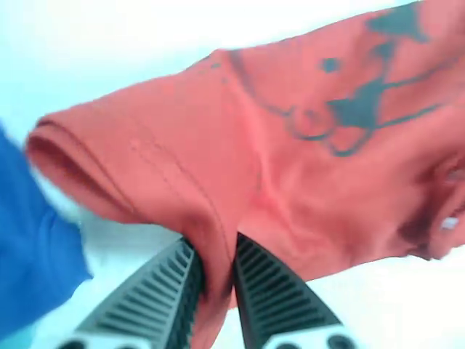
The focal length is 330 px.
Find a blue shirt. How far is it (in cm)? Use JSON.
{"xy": [30, 248], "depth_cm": 18.4}
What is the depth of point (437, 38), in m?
0.157
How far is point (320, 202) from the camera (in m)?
0.174
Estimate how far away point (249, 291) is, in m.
0.098
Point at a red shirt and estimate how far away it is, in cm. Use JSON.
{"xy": [290, 159], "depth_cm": 17.1}
